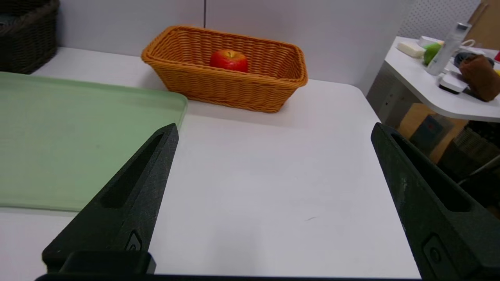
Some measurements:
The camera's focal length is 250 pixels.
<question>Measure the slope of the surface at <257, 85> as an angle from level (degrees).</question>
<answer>62 degrees</answer>
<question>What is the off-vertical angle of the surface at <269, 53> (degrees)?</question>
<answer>15 degrees</answer>
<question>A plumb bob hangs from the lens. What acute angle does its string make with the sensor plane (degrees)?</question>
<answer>41 degrees</answer>
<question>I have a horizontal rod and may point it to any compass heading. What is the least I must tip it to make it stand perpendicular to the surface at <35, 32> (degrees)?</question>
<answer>16 degrees</answer>
